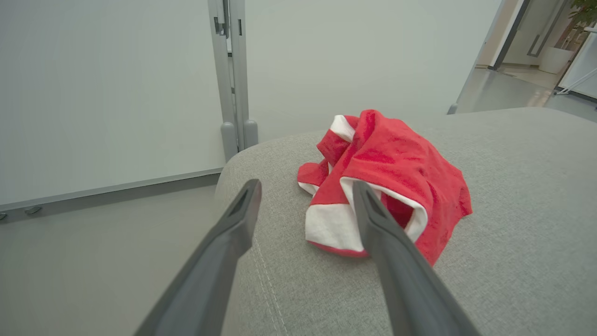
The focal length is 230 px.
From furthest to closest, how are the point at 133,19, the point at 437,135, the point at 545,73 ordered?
the point at 545,73 > the point at 133,19 > the point at 437,135

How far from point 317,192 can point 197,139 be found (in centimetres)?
56.8

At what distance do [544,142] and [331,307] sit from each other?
20.93 inches

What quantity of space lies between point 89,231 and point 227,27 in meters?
0.66

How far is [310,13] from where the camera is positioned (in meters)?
0.59

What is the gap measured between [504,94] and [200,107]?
9.948 feet

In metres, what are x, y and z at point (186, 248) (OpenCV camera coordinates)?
(-0.287, 0.210, 0.590)

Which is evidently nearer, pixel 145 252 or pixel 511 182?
pixel 511 182

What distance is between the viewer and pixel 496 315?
168 millimetres

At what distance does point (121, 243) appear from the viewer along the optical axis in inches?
23.11

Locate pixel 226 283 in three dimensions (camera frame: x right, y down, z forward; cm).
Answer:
(-2.2, 3.7, 7.3)

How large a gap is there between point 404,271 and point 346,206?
0.416 ft

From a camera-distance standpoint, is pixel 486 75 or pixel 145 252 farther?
pixel 486 75

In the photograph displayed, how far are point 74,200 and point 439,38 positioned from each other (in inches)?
52.12

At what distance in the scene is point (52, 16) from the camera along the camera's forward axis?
0.42 m

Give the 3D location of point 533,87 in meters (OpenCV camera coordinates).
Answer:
(2.919, -0.997, 2.695)

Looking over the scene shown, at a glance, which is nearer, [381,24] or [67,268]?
[67,268]

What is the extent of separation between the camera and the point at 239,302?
0.749ft

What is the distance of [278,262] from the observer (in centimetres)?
22.3

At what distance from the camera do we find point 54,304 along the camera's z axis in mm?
457

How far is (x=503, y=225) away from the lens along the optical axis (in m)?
0.24

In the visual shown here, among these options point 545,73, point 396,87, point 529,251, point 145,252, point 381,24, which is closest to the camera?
point 529,251

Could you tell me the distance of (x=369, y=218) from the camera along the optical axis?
87 mm
